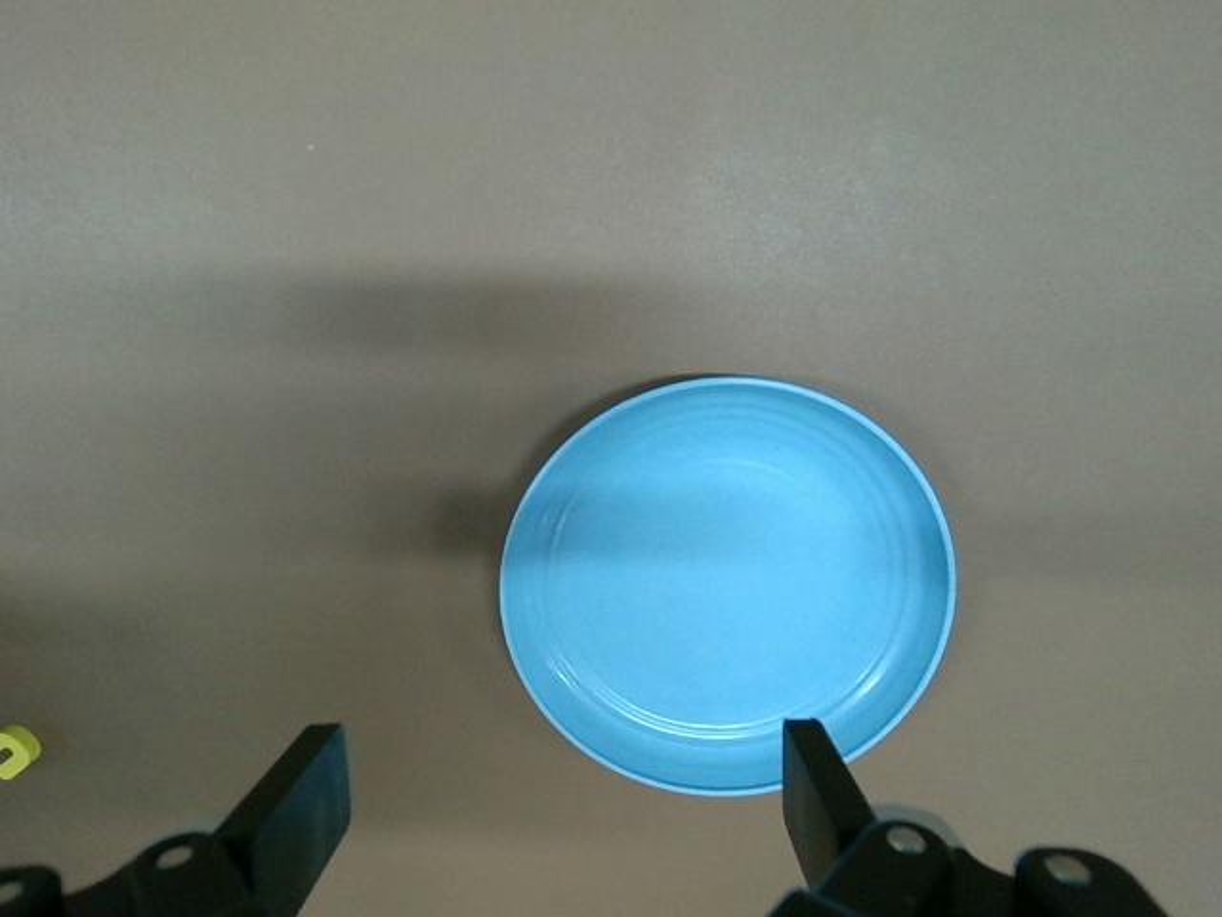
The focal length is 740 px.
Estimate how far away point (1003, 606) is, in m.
0.341
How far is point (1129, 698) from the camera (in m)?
0.350
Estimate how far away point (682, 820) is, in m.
0.379
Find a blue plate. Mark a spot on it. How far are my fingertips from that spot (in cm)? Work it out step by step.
Where the fingertips would meet: at (566, 730), depth ≈ 16.4 cm
Blue plate: at (728, 568), depth ≈ 33.7 cm
Forward = object depth - fingertip depth = 33.7 - 16.4 = 17.3 cm
Right of the fingertips ≈ 6.2 cm
Down from the fingertips ≈ -1.1 cm
Straight-line distance = √(forward² + right² + down²) = √(17.3² + 6.2² + (-1.1)²) = 18.4 cm
